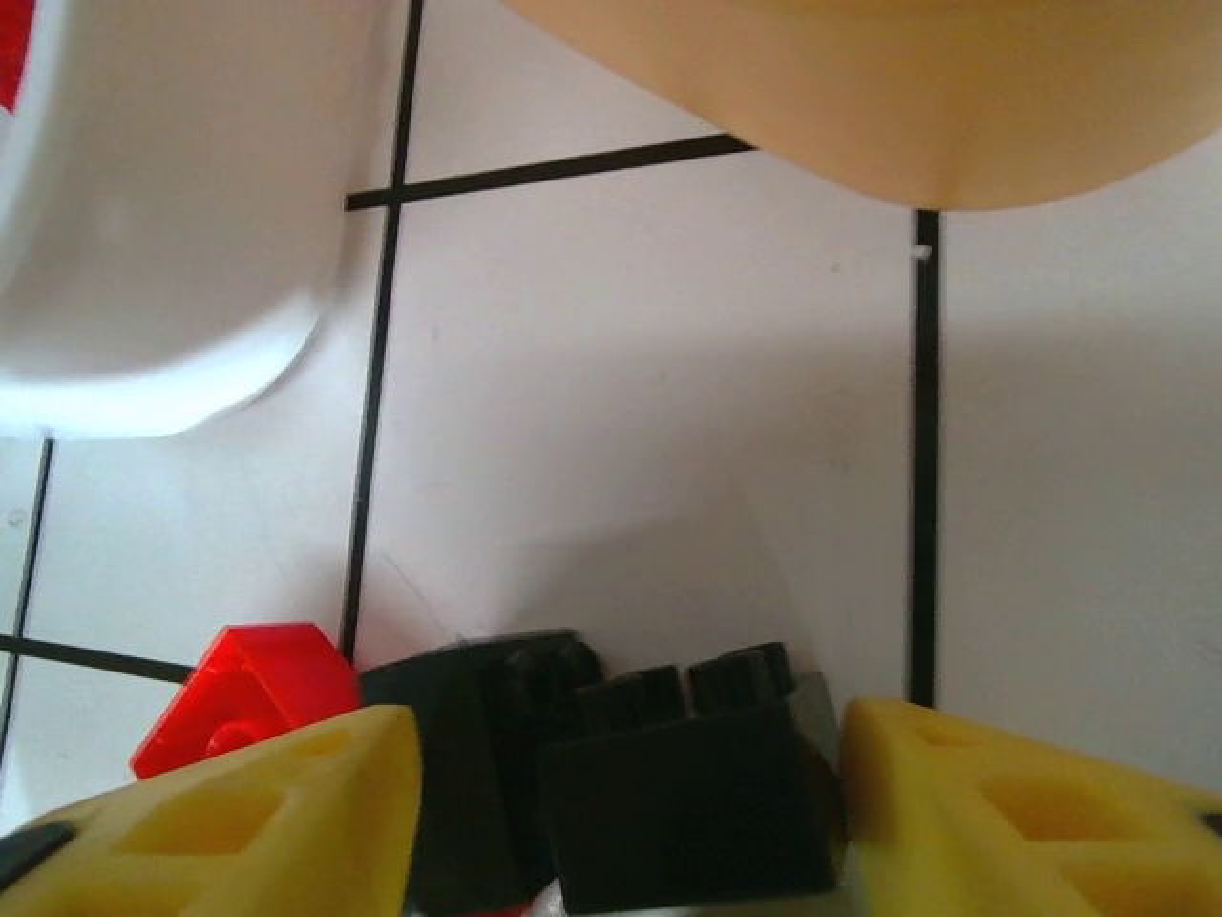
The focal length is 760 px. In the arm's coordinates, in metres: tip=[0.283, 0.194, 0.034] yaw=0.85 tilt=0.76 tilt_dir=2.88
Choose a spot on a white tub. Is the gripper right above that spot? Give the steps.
White tub: pixel (176, 161)
Going straight down, the gripper lands at: (627, 745)
Error right in the image ~ -0.061 m
Error up in the image ~ 0.083 m
Image right, in the arm's axes = (cos(yaw), sin(yaw)) = (cos(0.85), sin(0.85)) = (0.660, 0.751)
Image up, in the arm's axes = (-sin(yaw), cos(yaw)) = (-0.751, 0.660)
Move = error right * image right + error up * image up = -0.061 * (0.660, 0.751) + 0.083 * (-0.751, 0.660) = (-0.103, 0.009) m
New position = tip + move = (0.283, 0.194) + (-0.103, 0.009) = (0.180, 0.203) m
Distance to move = sqrt((-0.103)**2 + 0.009**2) = 0.103 m
Lined up (within 0.02 m)? 0.103 >= 0.02, so no
